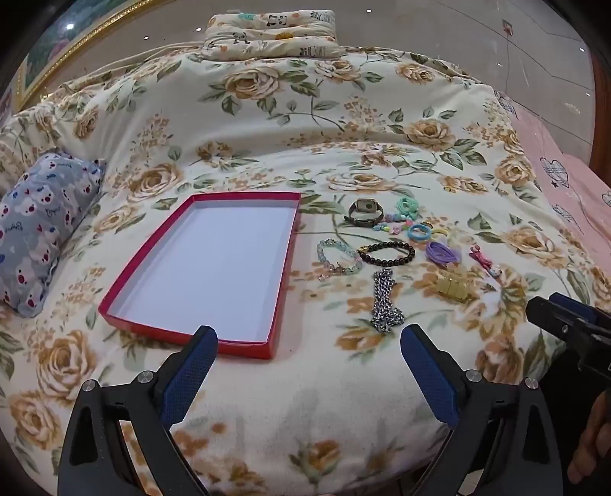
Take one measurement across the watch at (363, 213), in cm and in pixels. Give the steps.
Physical size: about 5.9 cm
Endpoints: (348, 213), (383, 213)
Size in pixels = 383 - 348 = 35 px
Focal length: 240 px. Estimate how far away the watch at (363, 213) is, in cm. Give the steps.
Depth = focal length * physical size / size in pixels = 240 * 5.9 / 35 = 40.5 cm
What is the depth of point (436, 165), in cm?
57.5
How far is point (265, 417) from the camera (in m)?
0.143
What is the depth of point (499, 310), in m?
0.193
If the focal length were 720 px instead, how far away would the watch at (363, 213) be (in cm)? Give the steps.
Depth = focal length * physical size / size in pixels = 720 * 5.9 / 35 = 121.4 cm
